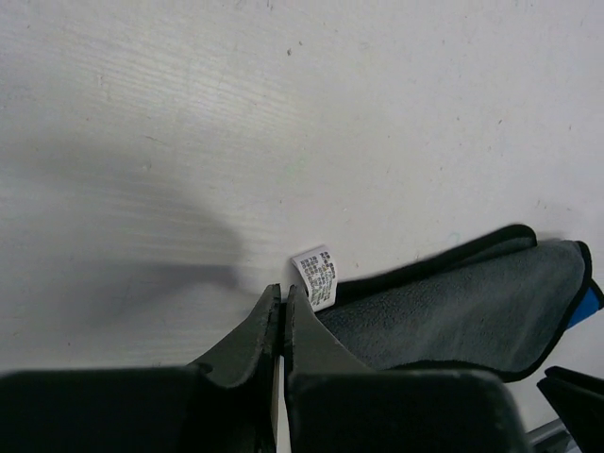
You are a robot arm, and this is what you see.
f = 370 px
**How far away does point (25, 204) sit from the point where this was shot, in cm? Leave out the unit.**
11.6

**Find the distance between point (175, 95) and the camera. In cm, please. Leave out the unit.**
13.1

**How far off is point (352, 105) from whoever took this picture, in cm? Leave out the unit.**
17.3

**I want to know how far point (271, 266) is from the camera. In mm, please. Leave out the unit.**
175

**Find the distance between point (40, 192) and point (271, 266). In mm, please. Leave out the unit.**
94

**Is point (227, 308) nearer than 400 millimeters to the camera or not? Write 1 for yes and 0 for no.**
1

